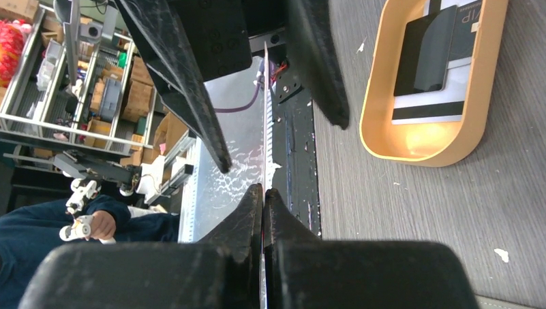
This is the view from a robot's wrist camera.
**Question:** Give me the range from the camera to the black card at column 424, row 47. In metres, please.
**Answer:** 0.300 metres.

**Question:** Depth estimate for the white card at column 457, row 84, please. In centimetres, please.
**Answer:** 26.6 centimetres.

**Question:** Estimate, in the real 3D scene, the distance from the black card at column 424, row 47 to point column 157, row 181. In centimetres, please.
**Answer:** 96.1 centimetres.

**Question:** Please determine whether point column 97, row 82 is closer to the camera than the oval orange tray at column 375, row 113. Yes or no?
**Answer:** No.

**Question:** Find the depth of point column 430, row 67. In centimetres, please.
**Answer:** 29.1 centimetres.

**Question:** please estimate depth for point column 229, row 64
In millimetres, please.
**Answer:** 183 millimetres.

